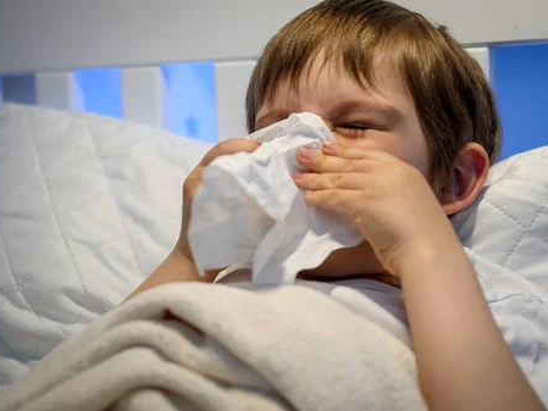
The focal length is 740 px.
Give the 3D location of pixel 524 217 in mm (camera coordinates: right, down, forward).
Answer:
(319, 16, 934)

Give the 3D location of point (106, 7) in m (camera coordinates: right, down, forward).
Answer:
(-0.30, -0.35, 1.34)

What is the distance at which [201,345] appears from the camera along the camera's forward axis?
0.62 m

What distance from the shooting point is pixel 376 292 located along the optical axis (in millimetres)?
770

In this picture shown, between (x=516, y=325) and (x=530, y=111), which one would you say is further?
(x=530, y=111)

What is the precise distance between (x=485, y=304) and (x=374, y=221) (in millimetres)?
129

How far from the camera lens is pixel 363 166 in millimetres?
738

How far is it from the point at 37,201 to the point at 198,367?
648 mm

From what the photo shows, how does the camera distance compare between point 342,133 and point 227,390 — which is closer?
point 227,390

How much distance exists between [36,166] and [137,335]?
25.9 inches

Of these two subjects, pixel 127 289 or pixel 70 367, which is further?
pixel 127 289

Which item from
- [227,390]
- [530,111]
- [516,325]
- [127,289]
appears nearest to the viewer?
[227,390]

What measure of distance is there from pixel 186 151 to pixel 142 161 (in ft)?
0.23

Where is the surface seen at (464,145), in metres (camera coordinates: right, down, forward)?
(0.23, -0.07, 0.91)

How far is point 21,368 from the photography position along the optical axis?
1.03 meters

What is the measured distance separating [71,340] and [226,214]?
18 centimetres

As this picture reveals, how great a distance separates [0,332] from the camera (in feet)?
3.51

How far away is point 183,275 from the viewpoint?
0.88m

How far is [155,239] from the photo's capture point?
1.09m

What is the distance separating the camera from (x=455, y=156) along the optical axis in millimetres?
901

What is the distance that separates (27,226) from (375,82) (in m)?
0.60

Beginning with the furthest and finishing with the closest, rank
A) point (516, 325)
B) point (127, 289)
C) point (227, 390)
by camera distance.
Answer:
point (127, 289) > point (516, 325) > point (227, 390)

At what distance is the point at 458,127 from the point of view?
90cm
